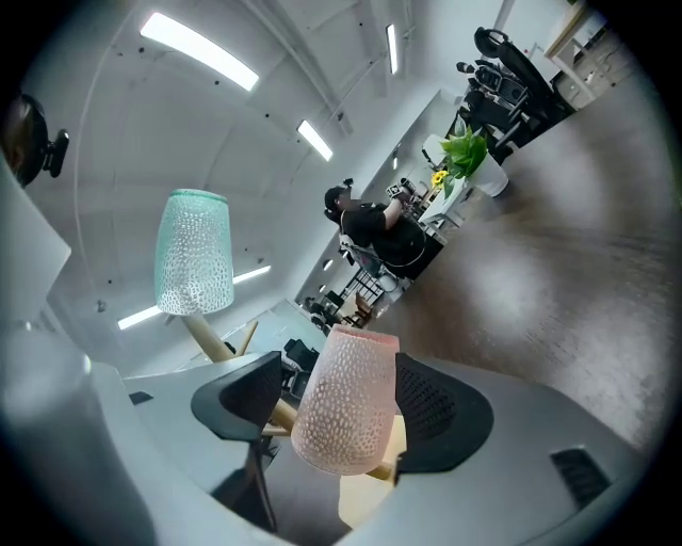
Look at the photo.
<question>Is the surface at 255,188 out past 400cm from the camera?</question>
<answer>No.</answer>
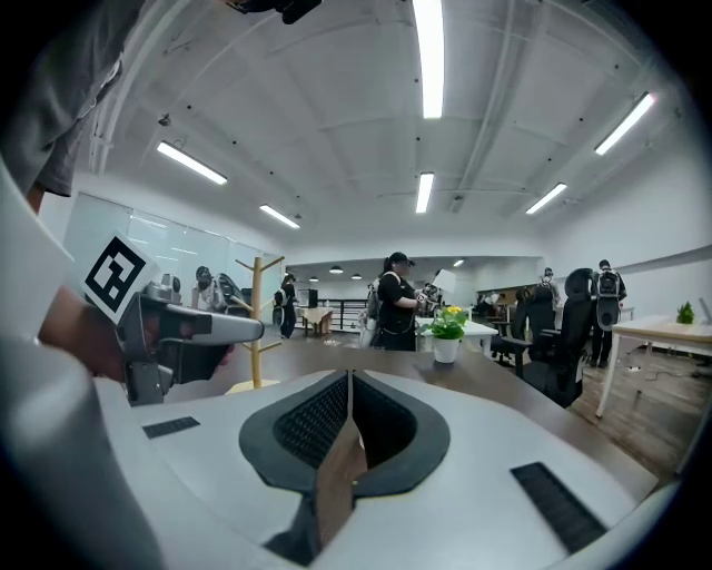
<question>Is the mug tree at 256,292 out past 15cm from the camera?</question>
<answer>Yes.</answer>
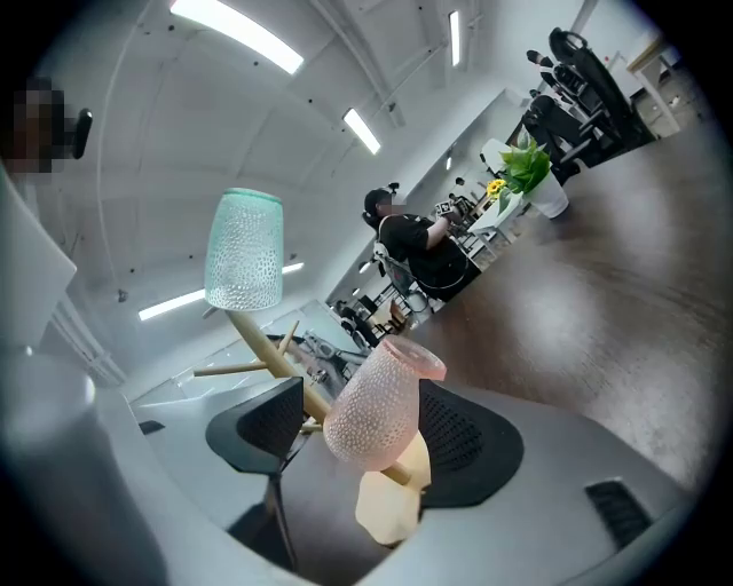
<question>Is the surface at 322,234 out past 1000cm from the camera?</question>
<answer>No.</answer>
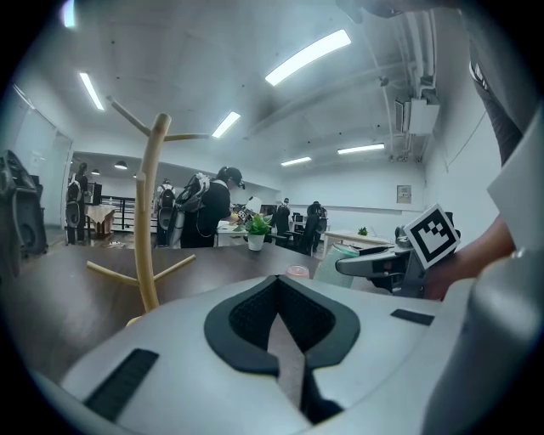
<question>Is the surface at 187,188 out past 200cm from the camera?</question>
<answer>No.</answer>
